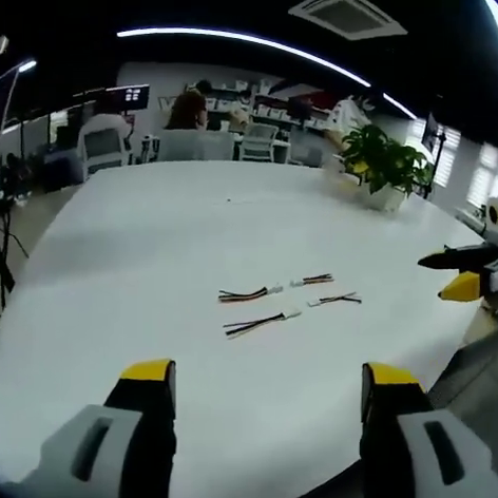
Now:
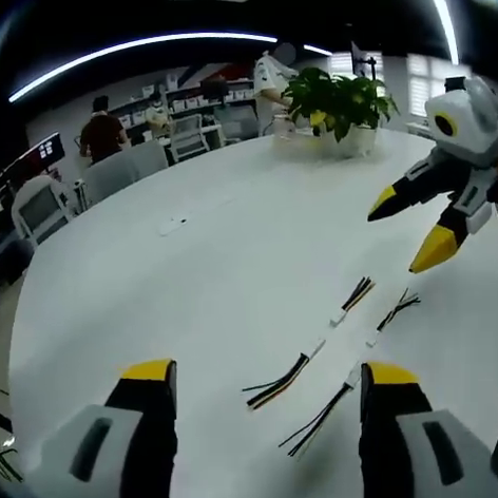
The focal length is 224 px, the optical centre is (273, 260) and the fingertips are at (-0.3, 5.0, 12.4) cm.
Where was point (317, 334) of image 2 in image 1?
[280, 285]
